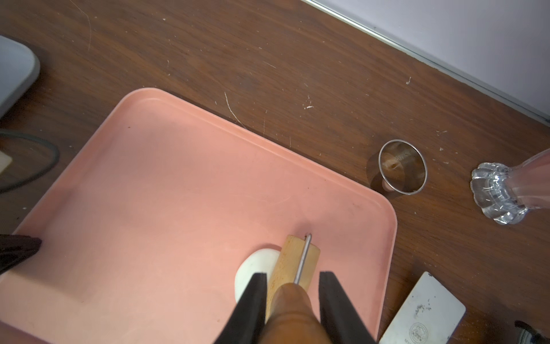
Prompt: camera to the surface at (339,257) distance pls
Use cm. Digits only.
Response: 24.8

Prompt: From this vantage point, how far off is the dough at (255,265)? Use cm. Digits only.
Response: 22.9

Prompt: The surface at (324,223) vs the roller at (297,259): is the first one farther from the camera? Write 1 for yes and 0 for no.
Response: 1

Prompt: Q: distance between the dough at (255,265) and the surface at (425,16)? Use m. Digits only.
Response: 0.473

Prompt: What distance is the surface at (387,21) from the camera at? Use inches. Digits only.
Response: 14.4

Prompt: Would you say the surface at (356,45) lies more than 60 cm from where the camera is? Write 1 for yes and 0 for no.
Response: 0

